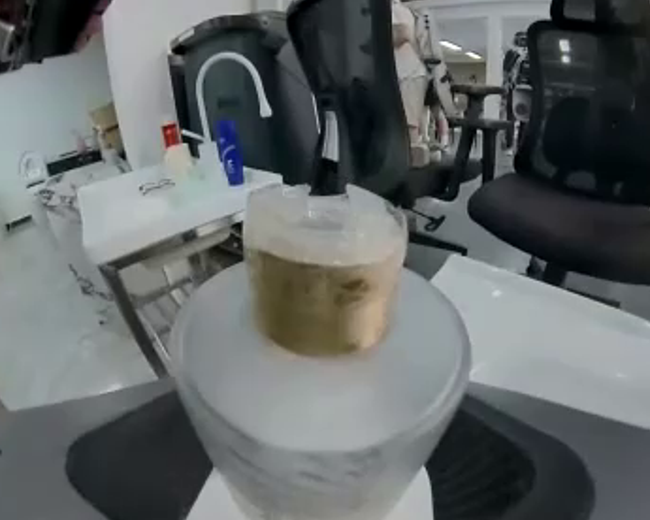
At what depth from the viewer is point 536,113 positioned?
2.530ft

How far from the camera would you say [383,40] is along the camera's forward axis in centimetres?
57.3

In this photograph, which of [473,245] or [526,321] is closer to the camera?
[526,321]

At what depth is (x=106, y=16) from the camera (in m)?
0.790

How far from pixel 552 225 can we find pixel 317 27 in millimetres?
849

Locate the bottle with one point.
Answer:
(319, 400)

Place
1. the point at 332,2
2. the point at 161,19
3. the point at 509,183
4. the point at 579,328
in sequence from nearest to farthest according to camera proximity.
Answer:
the point at 579,328, the point at 332,2, the point at 509,183, the point at 161,19

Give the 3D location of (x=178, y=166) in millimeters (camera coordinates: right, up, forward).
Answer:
(-563, 351, 979)

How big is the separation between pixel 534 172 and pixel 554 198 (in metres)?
0.236

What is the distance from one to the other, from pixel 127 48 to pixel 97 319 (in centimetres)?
145.3

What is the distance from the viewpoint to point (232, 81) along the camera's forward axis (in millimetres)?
939

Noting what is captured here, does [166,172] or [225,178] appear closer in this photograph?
[225,178]

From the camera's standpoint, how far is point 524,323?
28.4cm

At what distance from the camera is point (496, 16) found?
148.90 inches

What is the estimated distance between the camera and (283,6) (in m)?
1.842

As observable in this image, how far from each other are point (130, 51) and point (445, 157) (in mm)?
1415

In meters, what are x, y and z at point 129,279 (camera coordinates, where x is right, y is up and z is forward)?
(-0.996, -0.114, 1.284)

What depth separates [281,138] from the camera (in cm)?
109.7
